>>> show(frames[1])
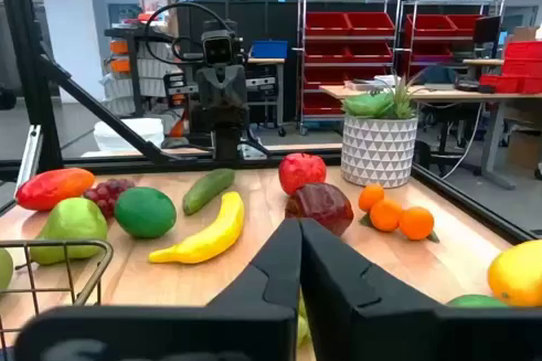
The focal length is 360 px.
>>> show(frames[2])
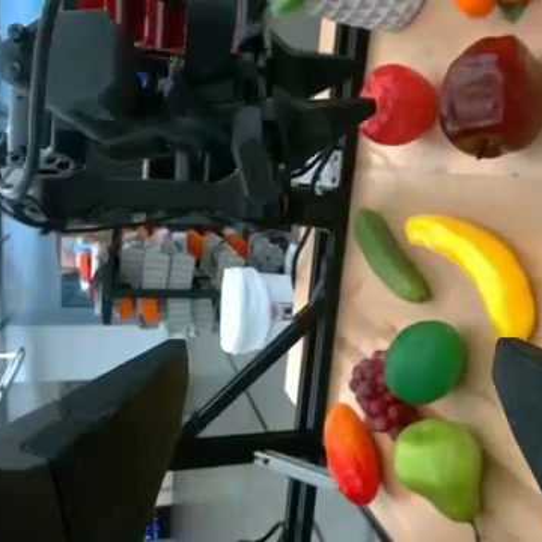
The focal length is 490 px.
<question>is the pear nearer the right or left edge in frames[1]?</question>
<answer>Left</answer>
